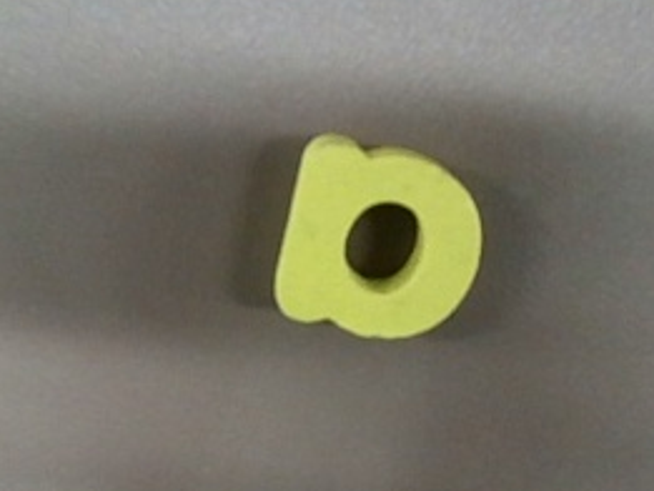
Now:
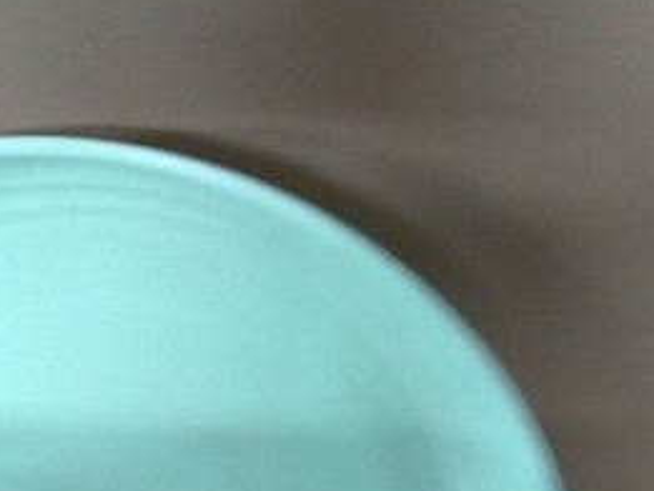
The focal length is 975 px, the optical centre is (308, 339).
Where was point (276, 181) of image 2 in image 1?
out of view
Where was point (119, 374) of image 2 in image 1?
out of view
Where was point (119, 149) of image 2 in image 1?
out of view
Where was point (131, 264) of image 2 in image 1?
out of view
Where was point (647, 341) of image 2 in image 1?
out of view
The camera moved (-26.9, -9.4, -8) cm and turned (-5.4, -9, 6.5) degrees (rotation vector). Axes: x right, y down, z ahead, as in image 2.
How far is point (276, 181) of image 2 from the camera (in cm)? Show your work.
Match in image 1: out of view, so can't triangulate
Estimated depth ≈ 19.1 cm
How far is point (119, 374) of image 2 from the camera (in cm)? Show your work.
Match in image 1: out of view, so can't triangulate
Estimated depth ≈ 20.8 cm
